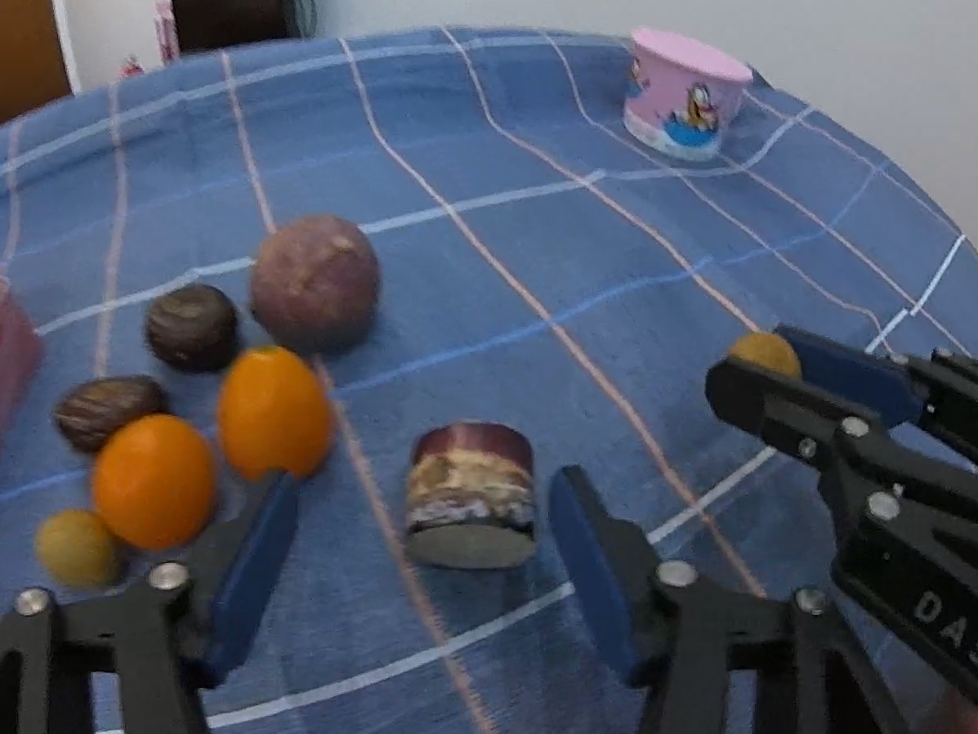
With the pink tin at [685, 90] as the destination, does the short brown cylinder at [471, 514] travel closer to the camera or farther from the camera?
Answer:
farther
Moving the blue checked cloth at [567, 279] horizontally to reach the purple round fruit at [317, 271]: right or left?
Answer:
left
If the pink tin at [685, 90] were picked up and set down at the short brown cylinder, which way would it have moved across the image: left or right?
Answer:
left
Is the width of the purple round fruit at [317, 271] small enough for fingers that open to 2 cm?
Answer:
no
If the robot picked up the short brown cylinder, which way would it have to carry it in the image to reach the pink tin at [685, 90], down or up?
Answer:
up
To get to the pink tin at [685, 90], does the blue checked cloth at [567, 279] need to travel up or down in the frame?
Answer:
up
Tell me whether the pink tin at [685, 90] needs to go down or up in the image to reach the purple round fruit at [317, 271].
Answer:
down
